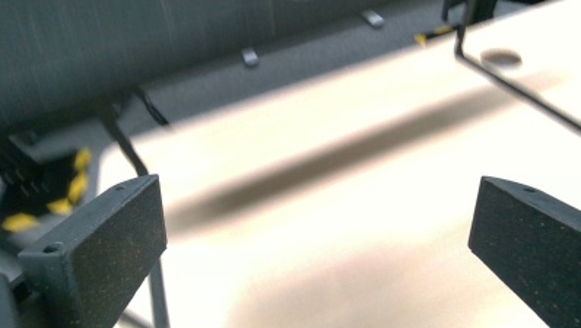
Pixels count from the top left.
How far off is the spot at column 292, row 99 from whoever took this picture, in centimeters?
Roughly 44.9 cm.
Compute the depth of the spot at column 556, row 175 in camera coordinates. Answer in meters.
Roughly 0.317 m.
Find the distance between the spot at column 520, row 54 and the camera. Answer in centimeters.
Roughly 47.5 cm.
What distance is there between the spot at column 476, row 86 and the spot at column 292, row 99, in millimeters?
Roughly 250 mm.
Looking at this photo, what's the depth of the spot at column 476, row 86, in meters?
Roughly 0.427 m.
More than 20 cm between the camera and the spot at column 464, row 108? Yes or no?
Yes.
